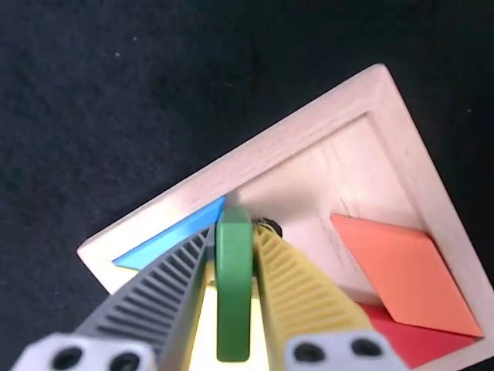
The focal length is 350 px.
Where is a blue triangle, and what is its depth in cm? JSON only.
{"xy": [174, 236], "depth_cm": 12.1}
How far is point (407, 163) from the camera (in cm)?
11.1
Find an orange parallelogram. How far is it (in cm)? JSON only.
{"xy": [409, 270], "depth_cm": 12.1}
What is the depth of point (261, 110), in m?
0.108
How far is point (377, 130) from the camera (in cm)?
10.9
